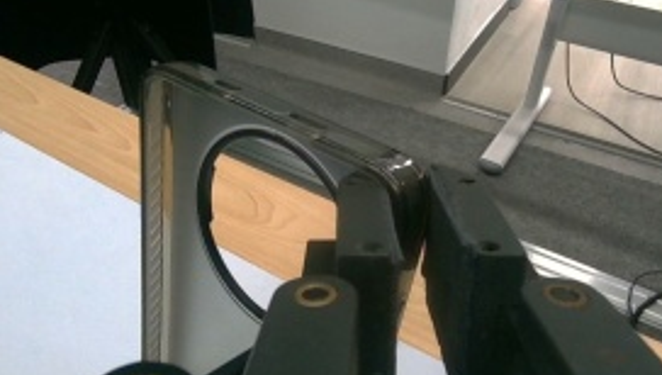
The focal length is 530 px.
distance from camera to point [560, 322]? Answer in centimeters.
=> About 6.3 cm
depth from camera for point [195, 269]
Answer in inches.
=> About 6.3 in
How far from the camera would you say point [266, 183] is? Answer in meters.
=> About 0.462 m
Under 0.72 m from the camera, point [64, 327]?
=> Yes
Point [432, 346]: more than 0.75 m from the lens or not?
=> No
